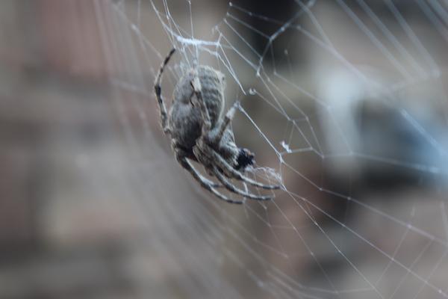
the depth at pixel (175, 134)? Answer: 12.2 centimeters
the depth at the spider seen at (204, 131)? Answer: 12.0 centimeters
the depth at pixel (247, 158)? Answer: 12.0 centimeters
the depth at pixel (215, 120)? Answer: 12.1 centimeters
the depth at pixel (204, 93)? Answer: 11.8 centimeters
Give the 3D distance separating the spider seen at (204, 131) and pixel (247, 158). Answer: 0.7 centimeters
